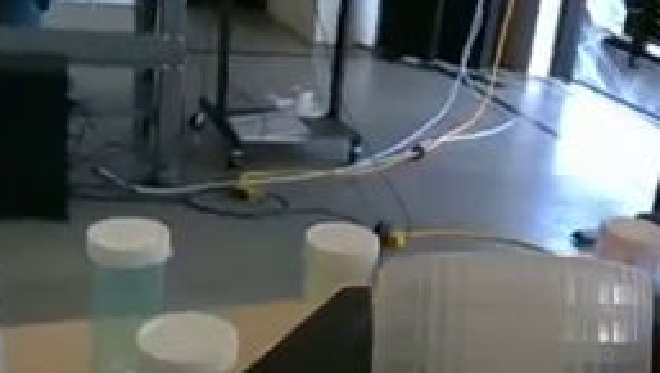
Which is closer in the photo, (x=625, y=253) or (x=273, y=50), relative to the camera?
(x=625, y=253)

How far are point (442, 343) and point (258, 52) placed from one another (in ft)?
15.92

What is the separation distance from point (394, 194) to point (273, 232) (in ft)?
1.88

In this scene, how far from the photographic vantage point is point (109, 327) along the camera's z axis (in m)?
0.29

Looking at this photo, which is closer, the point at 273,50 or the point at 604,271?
the point at 604,271

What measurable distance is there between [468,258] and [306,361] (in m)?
0.02

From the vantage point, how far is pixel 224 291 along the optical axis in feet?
8.61

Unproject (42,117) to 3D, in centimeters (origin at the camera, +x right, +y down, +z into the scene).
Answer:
(-94.2, -23.0, 291.9)

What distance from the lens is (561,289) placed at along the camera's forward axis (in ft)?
0.27

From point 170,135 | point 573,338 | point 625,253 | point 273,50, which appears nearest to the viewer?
point 573,338

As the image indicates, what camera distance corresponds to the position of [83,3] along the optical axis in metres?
3.89

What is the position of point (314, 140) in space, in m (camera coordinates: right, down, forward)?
(-0.051, -0.195, 3.573)

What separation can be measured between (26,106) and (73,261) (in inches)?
22.24

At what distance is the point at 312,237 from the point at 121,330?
0.235ft

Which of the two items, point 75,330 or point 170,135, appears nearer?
point 75,330

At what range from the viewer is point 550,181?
3.67m

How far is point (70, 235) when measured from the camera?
2.87 m

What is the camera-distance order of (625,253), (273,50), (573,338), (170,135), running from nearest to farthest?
(573,338), (625,253), (170,135), (273,50)

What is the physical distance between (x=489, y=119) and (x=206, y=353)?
440.6 cm

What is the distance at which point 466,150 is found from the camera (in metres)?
4.01

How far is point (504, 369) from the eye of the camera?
3.23 inches

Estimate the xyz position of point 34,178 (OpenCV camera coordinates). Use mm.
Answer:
(-989, -25, 2986)

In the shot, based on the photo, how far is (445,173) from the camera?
3.66m
